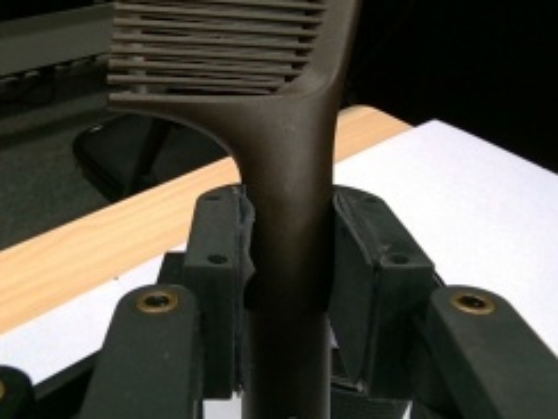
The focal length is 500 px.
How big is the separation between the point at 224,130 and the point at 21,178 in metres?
1.592

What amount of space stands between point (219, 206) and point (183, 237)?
0.315 meters

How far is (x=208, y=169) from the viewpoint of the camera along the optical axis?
48.8 cm

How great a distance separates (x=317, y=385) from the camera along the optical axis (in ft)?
0.338

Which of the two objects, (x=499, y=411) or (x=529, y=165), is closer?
(x=499, y=411)

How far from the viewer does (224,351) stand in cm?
7.9

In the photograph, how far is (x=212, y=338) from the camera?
7.8 centimetres

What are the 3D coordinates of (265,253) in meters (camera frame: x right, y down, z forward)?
(-0.003, 0.009, 0.099)

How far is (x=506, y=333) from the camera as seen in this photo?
67 millimetres

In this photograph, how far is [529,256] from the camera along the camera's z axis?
399 millimetres

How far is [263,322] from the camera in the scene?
0.099 metres

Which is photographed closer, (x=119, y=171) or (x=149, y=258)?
(x=149, y=258)

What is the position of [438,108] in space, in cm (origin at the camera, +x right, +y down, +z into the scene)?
(37.1, -23.6, 118.5)

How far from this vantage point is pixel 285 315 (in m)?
0.099

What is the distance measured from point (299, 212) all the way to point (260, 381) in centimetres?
3.5

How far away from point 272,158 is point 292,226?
0.55 inches

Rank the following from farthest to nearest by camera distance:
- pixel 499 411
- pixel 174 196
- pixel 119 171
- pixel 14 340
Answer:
pixel 119 171 → pixel 174 196 → pixel 14 340 → pixel 499 411

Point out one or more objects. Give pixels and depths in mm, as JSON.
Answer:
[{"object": "comb", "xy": [288, 169], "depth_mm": 98}]
